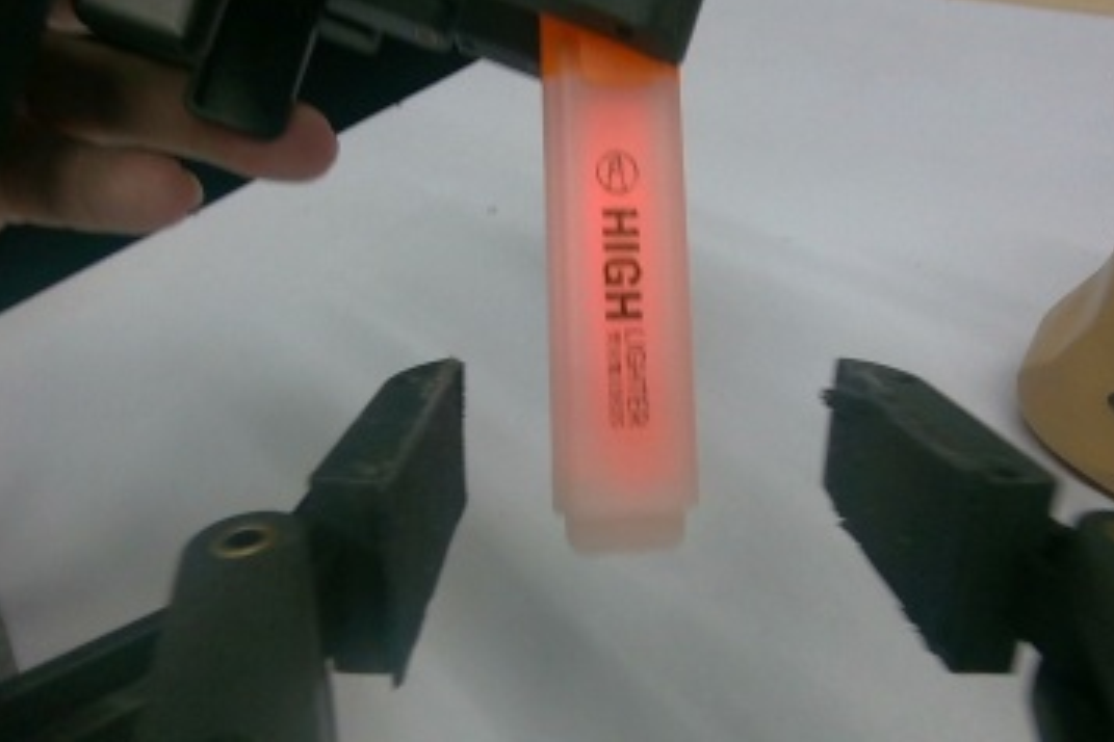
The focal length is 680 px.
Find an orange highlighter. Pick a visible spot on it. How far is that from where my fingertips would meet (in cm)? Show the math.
Where the fingertips would meet: at (638, 406), depth ≈ 11.2 cm
Orange highlighter: at (622, 313), depth ≈ 10.5 cm
Ahead = object depth − fingertip depth = 10.5 − 11.2 = -0.7 cm
Right of the fingertips ≈ -0.3 cm
Down from the fingertips ≈ -1.5 cm
Total distance = √(ahead² + right² + down²) = √((-0.7)² + (-0.3)² + (-1.5)²) = 1.7 cm
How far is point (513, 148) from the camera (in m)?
0.34
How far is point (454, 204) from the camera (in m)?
0.31
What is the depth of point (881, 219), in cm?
25.2
